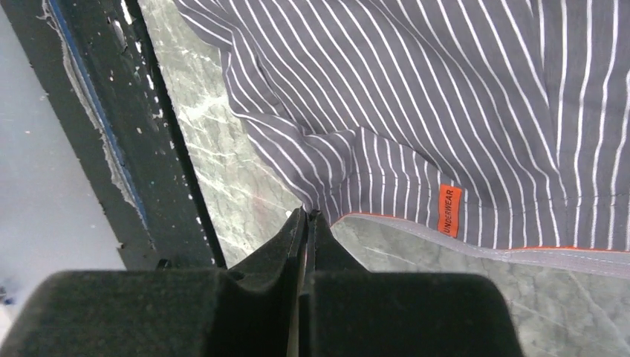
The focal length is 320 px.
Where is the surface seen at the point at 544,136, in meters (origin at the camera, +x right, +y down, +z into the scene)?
(0.091, -0.016, 0.130)

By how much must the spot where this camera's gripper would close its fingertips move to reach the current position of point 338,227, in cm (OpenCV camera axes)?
(1.7, 1.3, 5.0)

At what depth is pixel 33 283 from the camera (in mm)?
453

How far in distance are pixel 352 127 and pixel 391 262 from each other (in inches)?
3.38

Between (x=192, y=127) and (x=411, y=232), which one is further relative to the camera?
(x=192, y=127)

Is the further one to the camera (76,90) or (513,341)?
(76,90)

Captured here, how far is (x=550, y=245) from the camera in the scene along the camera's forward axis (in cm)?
14.4

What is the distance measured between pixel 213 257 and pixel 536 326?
223 millimetres

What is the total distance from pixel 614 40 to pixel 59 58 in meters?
0.31

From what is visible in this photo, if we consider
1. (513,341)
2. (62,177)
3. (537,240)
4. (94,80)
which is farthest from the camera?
(62,177)

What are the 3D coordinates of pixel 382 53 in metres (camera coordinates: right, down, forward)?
(0.028, -0.055, 0.143)

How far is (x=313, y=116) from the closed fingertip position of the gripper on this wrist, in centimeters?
5.5

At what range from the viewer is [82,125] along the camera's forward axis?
9.79 inches

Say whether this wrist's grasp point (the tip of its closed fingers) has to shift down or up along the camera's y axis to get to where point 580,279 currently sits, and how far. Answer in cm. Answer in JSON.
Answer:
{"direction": "down", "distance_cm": 3.1}

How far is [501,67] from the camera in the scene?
0.397ft

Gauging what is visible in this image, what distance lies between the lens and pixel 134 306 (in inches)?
1.22

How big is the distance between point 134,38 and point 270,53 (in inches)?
4.05

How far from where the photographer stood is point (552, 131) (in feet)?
0.42

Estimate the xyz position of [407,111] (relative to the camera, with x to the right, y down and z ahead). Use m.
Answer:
(0.041, -0.030, 0.151)

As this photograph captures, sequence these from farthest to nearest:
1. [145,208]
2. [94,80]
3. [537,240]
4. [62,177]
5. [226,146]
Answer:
[62,177], [145,208], [94,80], [226,146], [537,240]

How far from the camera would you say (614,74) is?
10.9cm

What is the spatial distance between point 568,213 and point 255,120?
0.506 feet

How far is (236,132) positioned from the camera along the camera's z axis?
199mm

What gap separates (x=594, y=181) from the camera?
131 millimetres

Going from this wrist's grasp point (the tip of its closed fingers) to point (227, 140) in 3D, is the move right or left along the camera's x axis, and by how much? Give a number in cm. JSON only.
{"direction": "left", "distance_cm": 5.3}

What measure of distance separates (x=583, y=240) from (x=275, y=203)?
0.16 m

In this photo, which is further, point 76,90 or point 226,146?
point 76,90
